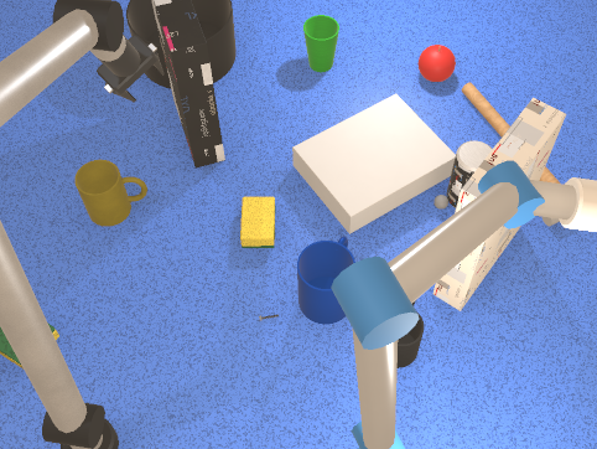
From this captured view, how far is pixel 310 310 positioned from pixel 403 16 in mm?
735

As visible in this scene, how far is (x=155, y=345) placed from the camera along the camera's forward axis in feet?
4.06

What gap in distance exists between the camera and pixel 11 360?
47.76 inches

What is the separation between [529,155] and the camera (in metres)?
1.06

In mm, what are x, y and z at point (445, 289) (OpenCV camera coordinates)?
(236, 105, 1239)

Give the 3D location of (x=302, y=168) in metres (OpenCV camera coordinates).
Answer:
(0.008, -0.100, 1.388)

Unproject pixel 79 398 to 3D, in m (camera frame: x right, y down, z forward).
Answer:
(-0.281, 0.224, 1.009)

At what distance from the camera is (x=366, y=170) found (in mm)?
1351

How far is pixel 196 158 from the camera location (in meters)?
1.41

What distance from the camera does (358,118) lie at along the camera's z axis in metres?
1.42

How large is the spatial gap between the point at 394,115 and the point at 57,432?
0.78 metres

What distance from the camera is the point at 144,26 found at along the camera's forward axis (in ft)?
5.19

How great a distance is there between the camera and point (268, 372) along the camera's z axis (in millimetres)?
1207

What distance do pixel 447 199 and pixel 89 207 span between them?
0.61m

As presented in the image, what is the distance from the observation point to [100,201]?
1.30 meters
